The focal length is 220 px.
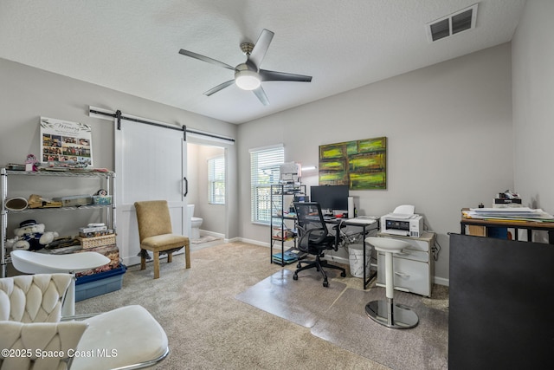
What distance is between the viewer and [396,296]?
2.50 metres

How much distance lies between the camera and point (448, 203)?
8.79ft

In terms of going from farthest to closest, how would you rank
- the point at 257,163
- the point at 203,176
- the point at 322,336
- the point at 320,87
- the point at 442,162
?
1. the point at 203,176
2. the point at 257,163
3. the point at 320,87
4. the point at 442,162
5. the point at 322,336

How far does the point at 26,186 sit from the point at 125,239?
133 cm

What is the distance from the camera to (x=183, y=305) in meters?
2.36

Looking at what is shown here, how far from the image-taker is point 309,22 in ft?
6.64

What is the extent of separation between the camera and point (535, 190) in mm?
1725

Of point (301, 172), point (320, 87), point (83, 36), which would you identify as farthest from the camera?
point (301, 172)

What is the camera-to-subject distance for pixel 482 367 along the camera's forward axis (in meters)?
1.06

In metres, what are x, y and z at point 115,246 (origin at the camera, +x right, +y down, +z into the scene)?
(-2.14, 0.81, 2.91)

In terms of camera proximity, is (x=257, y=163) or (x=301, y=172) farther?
(x=257, y=163)

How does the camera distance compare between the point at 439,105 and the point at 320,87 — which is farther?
the point at 320,87

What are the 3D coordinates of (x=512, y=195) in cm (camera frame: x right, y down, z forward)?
(210, 9, 195)

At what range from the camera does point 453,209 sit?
2.66 metres

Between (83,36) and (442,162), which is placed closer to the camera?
(83,36)

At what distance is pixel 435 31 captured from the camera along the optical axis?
7.17 ft

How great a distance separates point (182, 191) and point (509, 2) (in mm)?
4758

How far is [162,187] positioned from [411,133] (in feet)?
13.3

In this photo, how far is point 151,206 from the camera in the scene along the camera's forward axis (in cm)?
358

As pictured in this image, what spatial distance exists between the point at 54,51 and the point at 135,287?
2.85 m

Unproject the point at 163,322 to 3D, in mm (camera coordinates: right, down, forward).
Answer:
(-1062, 1285, 2051)

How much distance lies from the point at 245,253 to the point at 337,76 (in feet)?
10.9

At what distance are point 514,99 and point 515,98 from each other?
4cm
